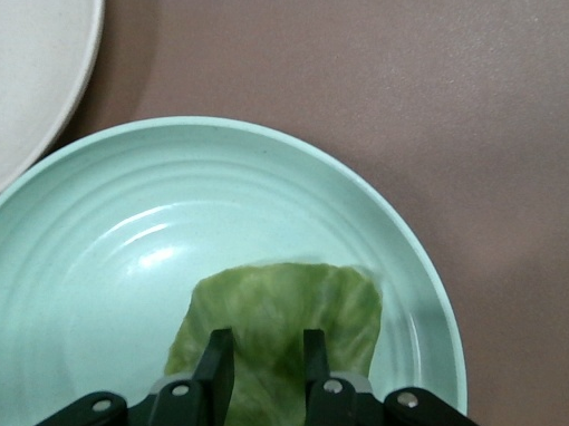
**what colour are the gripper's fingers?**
the gripper's fingers are black.

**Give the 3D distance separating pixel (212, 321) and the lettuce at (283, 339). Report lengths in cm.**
Roughly 2.7 cm.

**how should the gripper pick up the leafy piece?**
pinch it gently so the soft leaf doesn't tear or get crushed.

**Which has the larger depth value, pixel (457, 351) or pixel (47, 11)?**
Pixel (47, 11).

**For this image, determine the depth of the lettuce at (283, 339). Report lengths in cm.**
Roughly 15.3 cm.

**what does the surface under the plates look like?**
it's a plain, smooth brownish surface, like a tabletop.

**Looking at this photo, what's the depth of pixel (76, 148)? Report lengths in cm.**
Roughly 15.0 cm.

